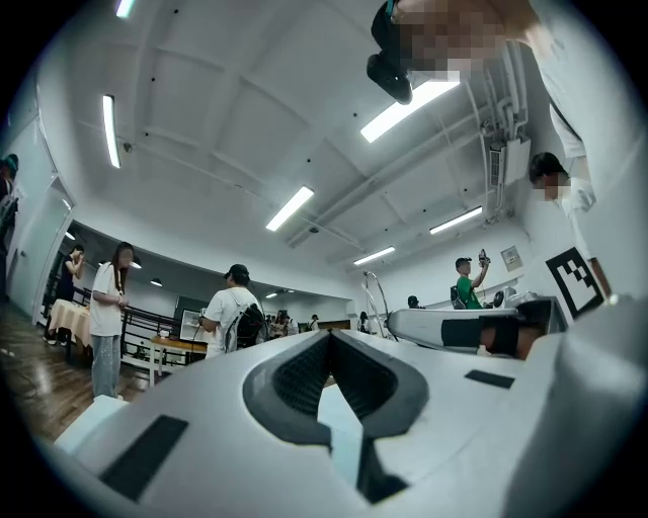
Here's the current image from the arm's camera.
Camera distance of the surface at (209, 181)?

2.4m

Give the range difference of the surface at (432, 182) relative to the surface at (239, 281).

1.4m

Between the surface at (255, 256) and the surface at (309, 245), which is further from where the shot was taken?

the surface at (309, 245)

What's the as-the-crow-flies distance from the surface at (309, 245) to the surface at (432, 182)?

3.4m

Work out how far the surface at (201, 199) is from the camera's viewpoint.

2.8m

Any idea how far the surface at (250, 176) is from the surface at (201, 199)?

1.4m

